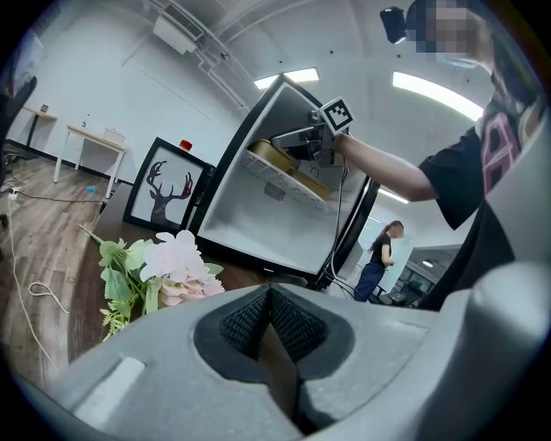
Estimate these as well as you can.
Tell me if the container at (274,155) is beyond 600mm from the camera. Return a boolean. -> False
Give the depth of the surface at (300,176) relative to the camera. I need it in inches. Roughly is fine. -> Around 16in.
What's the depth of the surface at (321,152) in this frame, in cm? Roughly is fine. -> Depth: 29cm.
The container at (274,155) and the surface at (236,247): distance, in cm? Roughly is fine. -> About 24cm apart.
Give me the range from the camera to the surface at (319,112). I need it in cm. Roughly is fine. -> Around 24cm.
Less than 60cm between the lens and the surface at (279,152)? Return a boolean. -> True
